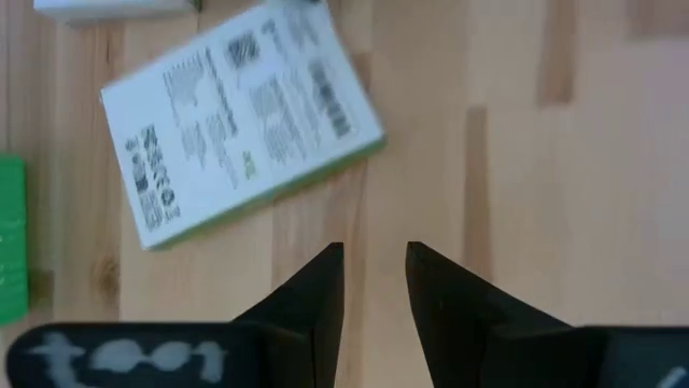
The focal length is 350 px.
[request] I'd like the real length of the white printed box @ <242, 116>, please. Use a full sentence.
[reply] Judging from the image, the white printed box @ <242, 116> is about 11.5 centimetres long.
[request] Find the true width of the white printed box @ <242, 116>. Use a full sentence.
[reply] From the image, the width of the white printed box @ <242, 116> is estimated at 8.0 centimetres.
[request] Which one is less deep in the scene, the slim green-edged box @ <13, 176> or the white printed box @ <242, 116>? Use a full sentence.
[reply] Between the slim green-edged box @ <13, 176> and the white printed box @ <242, 116>, the one closer to the camera is the white printed box.
